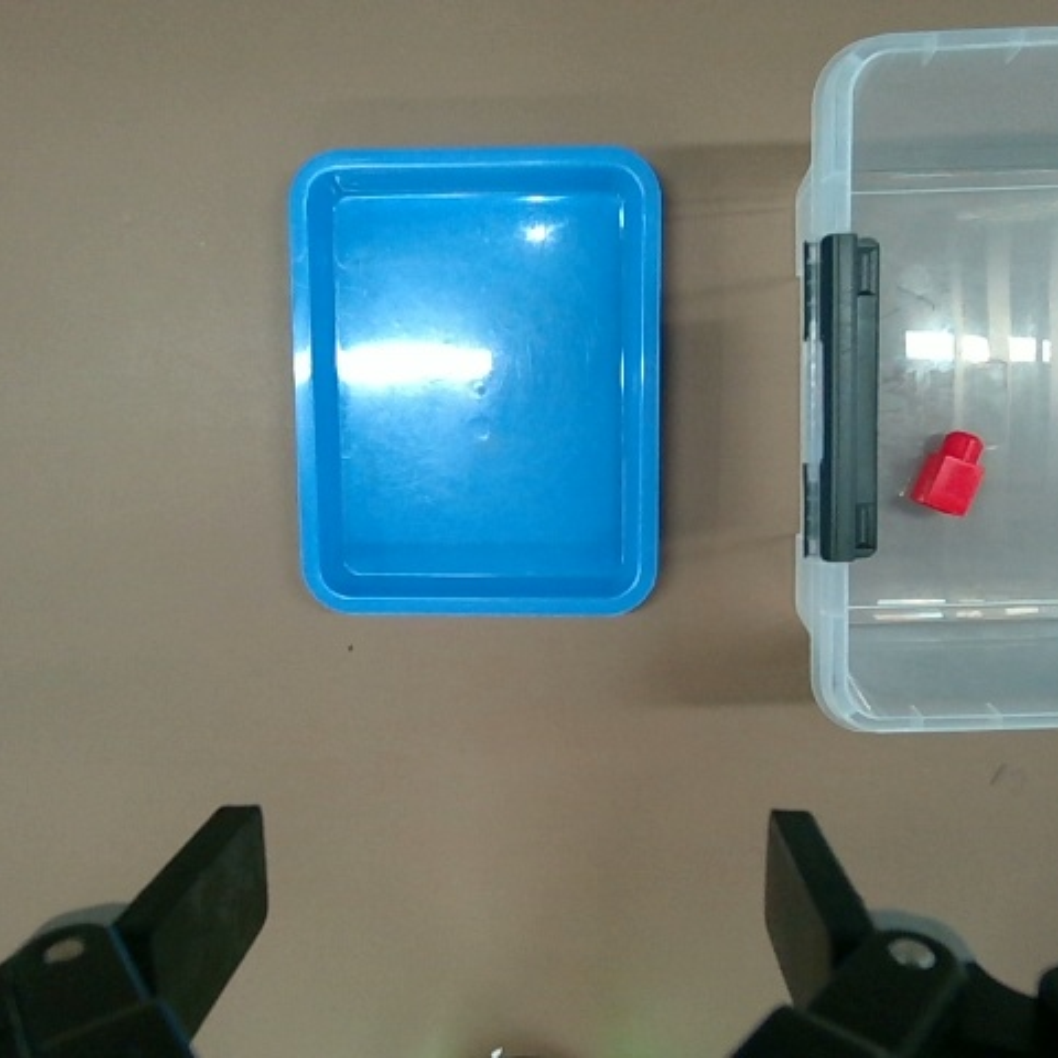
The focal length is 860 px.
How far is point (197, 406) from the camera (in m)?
0.646
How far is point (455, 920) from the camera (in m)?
0.693
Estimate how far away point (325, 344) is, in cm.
62.8
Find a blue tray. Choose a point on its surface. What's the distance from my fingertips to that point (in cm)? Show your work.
Where the fingertips would meet: at (515, 861), depth ≈ 16.4 cm
Blue tray: at (477, 287), depth ≈ 63.0 cm
Ahead = object depth - fingertip depth = 63.0 - 16.4 = 46.6 cm
Right of the fingertips ≈ -5.7 cm
Down from the fingertips ≈ -24.7 cm
Total distance = √(ahead² + right² + down²) = √(46.6² + (-5.7)² + (-24.7)²) = 53.0 cm
